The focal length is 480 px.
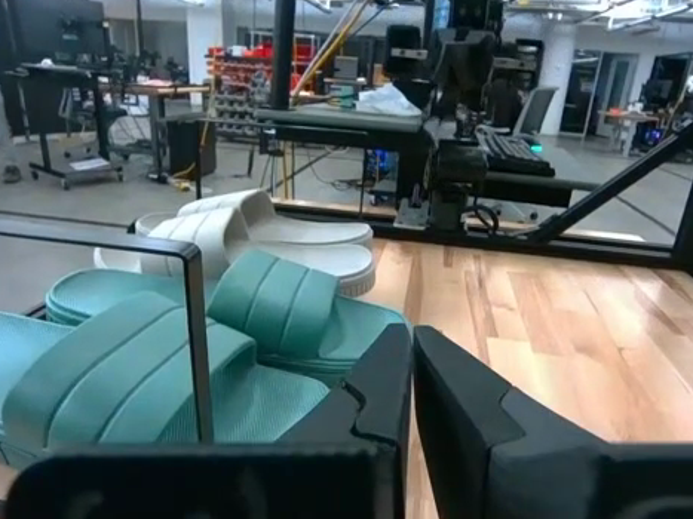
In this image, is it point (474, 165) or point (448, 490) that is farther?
point (474, 165)

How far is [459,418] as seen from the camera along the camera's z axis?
68 mm

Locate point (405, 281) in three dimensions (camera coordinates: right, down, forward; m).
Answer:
(0.082, 0.029, 0.658)

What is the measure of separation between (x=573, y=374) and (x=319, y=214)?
54.0cm

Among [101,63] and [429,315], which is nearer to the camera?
[429,315]

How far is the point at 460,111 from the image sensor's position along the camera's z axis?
0.654 metres

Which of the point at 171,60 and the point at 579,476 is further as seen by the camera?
the point at 171,60

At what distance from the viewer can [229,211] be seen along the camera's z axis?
0.511m

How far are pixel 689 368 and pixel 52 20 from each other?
191.28 inches

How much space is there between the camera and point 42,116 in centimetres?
404.9

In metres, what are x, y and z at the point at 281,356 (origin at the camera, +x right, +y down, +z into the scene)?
(-0.046, 0.069, 0.343)

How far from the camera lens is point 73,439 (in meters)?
0.234

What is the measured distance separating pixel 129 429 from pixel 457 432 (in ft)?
0.694

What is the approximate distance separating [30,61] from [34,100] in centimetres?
29.9

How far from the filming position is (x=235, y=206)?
1.706 feet

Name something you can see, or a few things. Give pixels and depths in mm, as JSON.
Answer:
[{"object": "teal slides", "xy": [171, 359], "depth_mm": 268}]

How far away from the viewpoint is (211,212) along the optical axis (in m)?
0.517

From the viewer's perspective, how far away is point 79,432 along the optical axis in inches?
9.24
